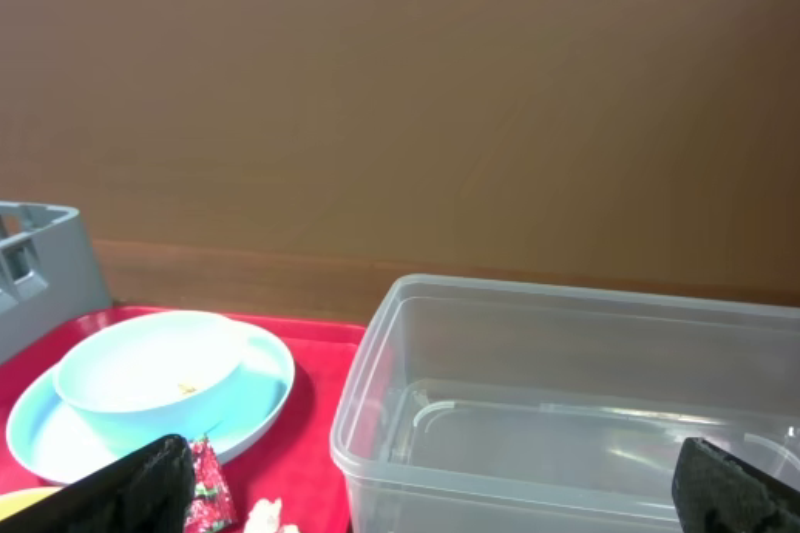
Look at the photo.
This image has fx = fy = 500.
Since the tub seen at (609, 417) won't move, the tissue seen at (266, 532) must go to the right in the image to meet it.
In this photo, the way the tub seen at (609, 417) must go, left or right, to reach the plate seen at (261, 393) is left.
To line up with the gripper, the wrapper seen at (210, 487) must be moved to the right in this image.
